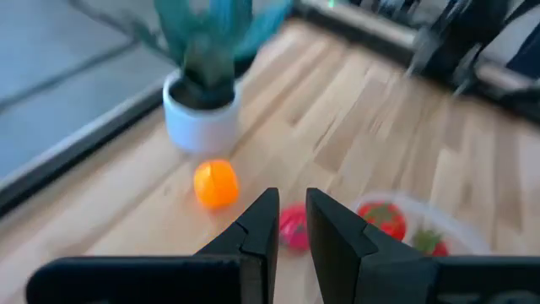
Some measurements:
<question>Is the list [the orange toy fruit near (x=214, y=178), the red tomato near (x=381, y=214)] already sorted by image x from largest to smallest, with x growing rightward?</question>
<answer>no</answer>
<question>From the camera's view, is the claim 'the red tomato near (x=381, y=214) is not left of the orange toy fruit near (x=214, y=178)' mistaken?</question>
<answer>no</answer>
